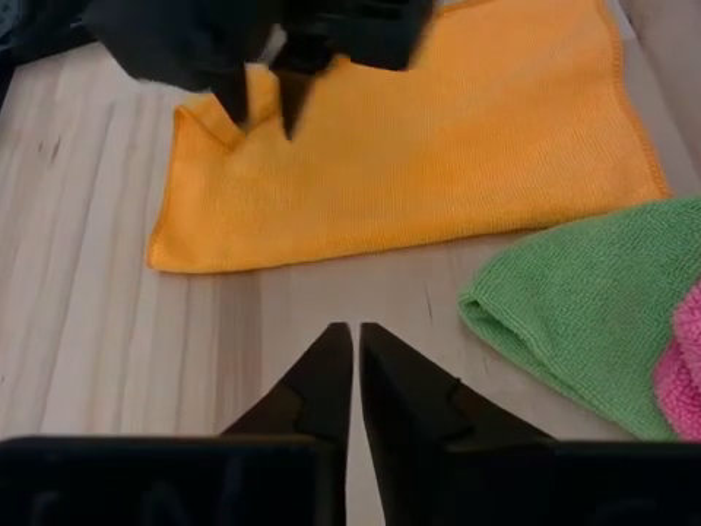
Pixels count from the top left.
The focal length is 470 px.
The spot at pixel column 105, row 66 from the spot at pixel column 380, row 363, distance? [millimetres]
Approximately 461 mm.
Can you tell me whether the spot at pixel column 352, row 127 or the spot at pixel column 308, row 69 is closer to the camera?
The spot at pixel column 308, row 69.
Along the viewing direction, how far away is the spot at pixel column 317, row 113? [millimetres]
Approximately 338 mm.
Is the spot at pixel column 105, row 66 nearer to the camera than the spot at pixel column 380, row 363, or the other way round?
The spot at pixel column 380, row 363.
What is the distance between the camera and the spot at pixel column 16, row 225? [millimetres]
Approximately 358 mm.
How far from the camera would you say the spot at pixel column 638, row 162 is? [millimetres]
Approximately 268 mm.
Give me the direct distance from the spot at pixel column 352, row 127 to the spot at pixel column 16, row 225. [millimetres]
Approximately 276 mm.
